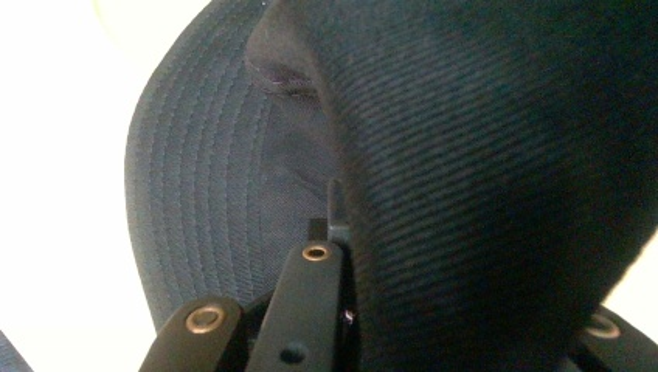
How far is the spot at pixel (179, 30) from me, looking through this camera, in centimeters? 24.9
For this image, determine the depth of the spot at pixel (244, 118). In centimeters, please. 15.3
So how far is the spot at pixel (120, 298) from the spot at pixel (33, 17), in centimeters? 21.6
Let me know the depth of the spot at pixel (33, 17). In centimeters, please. 24.8
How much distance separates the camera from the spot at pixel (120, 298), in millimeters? 228
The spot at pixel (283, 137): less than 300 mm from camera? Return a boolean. True
